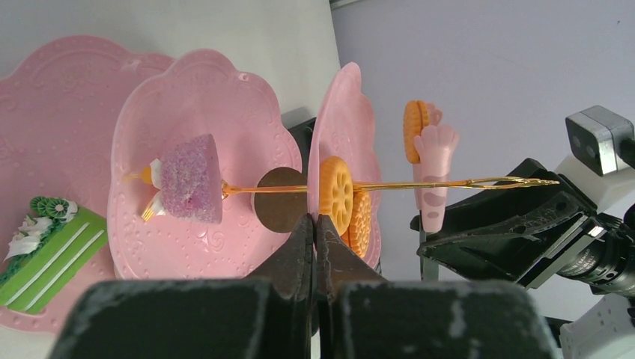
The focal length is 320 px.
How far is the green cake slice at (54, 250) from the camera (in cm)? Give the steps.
Real size: about 7.4 cm
Edges: (25, 311), (77, 205)
Size in pixels = sqrt((77 - 25)^2 + (311 - 205)^2) = 118 px
Distance = focal length * real size / size in pixels = 320 * 7.4 / 118 = 20.1 cm
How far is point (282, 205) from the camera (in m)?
0.27
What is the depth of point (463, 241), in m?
0.27
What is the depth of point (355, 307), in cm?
3.5
